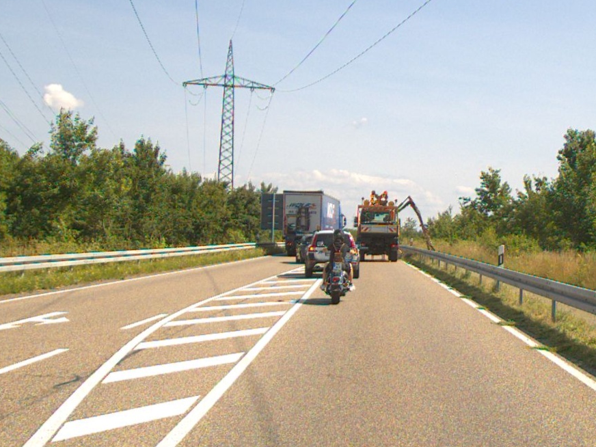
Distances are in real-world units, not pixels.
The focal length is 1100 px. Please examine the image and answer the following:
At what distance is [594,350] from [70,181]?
3595 cm

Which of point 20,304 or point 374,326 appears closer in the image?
point 374,326

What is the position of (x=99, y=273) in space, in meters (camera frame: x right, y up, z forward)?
(-5.74, -1.37, 32.59)

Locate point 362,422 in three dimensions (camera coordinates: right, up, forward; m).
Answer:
(0.52, -1.53, 8.89)

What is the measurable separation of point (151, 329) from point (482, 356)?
18.5 feet

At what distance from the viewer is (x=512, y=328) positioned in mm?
17692

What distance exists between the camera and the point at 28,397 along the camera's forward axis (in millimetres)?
10234

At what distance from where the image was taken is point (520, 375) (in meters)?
11.8

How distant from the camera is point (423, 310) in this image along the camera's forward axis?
21.6 metres

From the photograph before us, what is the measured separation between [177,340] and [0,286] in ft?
33.3

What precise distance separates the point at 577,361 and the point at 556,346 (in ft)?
5.01

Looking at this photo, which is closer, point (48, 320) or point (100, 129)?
point (48, 320)

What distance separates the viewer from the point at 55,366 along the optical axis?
12574 mm

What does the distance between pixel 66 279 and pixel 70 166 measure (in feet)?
59.2

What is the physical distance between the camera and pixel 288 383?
11.2 meters

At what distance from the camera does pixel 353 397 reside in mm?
10151

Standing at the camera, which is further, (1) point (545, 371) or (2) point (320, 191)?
(2) point (320, 191)

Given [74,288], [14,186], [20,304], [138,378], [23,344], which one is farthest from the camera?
[14,186]

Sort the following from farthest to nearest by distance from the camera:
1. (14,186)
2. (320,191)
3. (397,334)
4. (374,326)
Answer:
(320,191)
(14,186)
(374,326)
(397,334)

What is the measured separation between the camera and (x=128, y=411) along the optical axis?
9478 millimetres

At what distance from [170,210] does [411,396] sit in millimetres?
65470

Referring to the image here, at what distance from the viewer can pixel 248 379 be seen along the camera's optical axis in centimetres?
1145

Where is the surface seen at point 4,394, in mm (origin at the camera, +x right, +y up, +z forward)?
(-2716, -1510, 10482)
